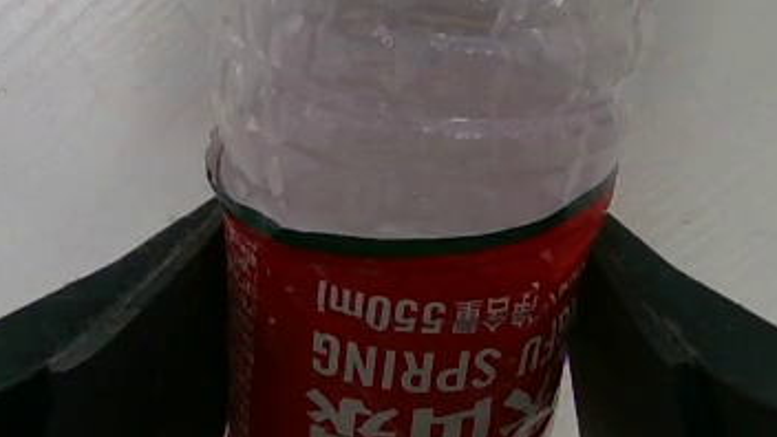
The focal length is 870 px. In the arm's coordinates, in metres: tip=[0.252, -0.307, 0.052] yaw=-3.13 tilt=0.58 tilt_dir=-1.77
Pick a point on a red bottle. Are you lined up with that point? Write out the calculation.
Red bottle: pixel (407, 424)
Where the gripper would land: (407, 215)
Error right in the image ~ -0.004 m
Error up in the image ~ -0.012 m
Image right, in the arm's axes = (cos(yaw), sin(yaw)) = (cos(-3.13), sin(-3.13)) = (-1.000, -0.012)
Image up, in the arm's axes = (-sin(yaw), cos(yaw)) = (0.012, -1.000)
Move = error right * image right + error up * image up = -0.004 * (-1.000, -0.012) + (-0.012) * (0.012, -1.000) = (0.004, 0.012) m
Target = tip + move = (0.252, -0.307) + (0.004, 0.012) = (0.256, -0.295) m
Length of the move = sqrt(0.004**2 + 0.012**2) = 0.013 m
Lined up (within 0.02 m)? 0.013 < 0.02, so yes
